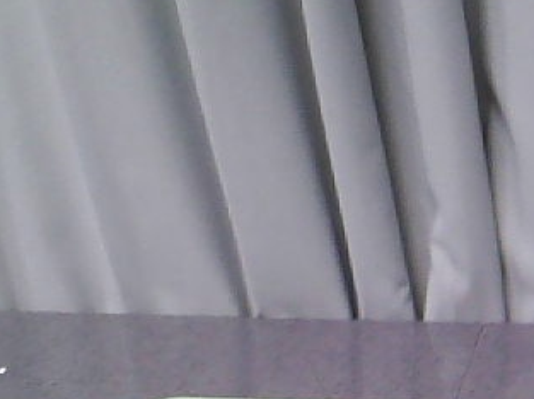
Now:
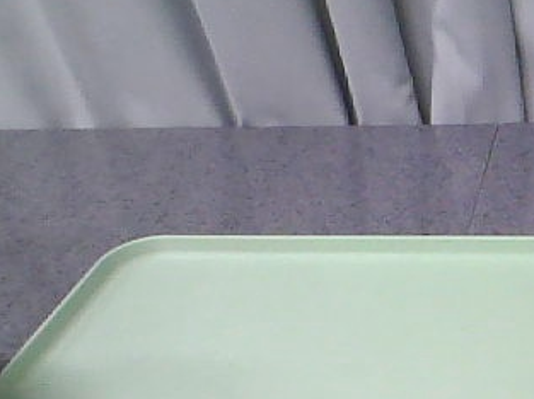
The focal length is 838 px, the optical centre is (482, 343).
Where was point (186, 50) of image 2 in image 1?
[217, 251]
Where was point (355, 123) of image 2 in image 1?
[358, 318]
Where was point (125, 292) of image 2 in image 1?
out of view
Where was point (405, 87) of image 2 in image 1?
[403, 290]
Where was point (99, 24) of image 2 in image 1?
[144, 227]
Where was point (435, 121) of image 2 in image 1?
[429, 319]
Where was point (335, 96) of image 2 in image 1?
[343, 296]
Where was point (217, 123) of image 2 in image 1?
[235, 313]
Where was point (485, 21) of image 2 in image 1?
[475, 238]
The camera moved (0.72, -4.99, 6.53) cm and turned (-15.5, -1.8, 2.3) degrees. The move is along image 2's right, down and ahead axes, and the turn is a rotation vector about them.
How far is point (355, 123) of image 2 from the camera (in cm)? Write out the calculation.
Same point in image 1: (358, 318)
Lens distortion: small
Without the rotation = (358, 318) rotated by (15.5, 1.8, -2.3) degrees = (374, 89)
Parallax in y = 89 − 123 = -34 px
Pixels from centre = 89 − 343 = -254 px
Depth = (focal length × move down − pixels from centre × move ahead) ÷ parallax = (838 × (-4.99) − (-254) × 6.53) ÷ (-34) = (-4181.62 − (-1658.62)) ÷ (-34) = -2523 ÷ (-34) = 74.2 cm
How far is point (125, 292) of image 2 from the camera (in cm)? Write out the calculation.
Same point in image 1: out of view, so can't triangulate
Depth by eye ≈ 54.0 cm
